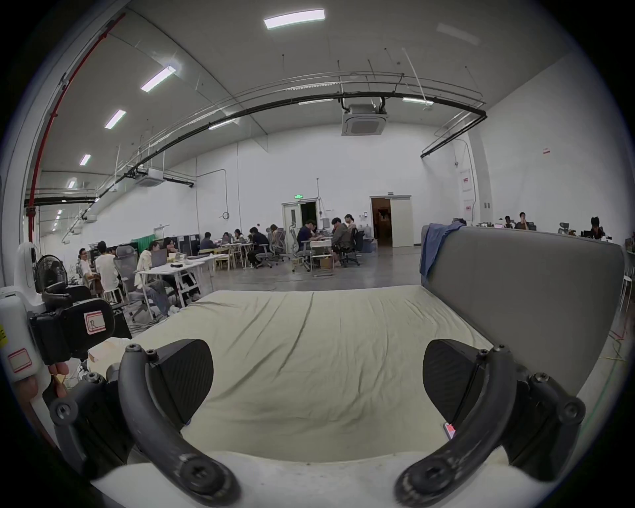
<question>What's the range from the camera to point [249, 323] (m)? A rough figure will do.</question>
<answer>About 1.1 metres.</answer>
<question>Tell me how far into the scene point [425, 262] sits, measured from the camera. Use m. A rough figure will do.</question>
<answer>About 1.3 metres.</answer>
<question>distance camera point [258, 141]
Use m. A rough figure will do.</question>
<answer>About 6.3 metres.</answer>
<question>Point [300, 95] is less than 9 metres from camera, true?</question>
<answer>Yes.</answer>
